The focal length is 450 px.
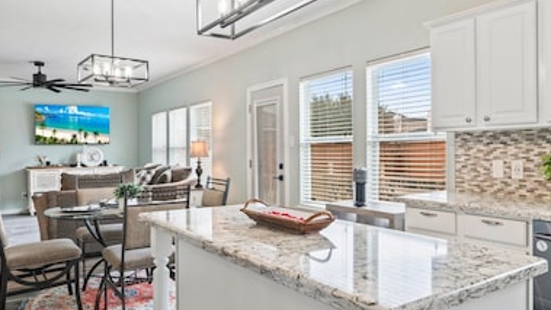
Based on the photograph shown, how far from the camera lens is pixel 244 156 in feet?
20.1

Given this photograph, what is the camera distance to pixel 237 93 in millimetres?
6281

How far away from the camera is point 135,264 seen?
3171 millimetres

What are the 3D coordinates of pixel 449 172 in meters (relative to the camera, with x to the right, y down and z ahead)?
(1.32, 0.13, 3.35)

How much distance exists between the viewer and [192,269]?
177cm

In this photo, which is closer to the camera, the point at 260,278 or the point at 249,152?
the point at 260,278

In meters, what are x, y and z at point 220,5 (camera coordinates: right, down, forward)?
(-0.28, -0.78, 2.36)

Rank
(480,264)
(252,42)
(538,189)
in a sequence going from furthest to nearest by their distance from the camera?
(252,42) → (538,189) → (480,264)

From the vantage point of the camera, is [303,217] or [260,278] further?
[303,217]

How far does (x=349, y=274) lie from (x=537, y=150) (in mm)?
2311

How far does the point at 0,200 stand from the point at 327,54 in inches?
298

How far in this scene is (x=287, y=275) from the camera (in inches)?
44.2

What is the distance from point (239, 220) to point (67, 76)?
799 cm

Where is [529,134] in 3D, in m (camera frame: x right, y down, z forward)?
(1.65, -0.13, 2.86)

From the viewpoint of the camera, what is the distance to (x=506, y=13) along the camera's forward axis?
104 inches

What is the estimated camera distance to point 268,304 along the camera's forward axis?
1292 mm

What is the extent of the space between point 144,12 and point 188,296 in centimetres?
375

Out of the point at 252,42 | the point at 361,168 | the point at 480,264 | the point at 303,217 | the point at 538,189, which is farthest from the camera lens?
the point at 252,42

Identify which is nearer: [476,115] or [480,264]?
[480,264]

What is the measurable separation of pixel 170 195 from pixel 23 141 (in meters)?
7.26

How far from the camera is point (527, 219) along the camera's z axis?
228 centimetres

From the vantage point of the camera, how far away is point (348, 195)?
4.47 m

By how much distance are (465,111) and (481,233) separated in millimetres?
844
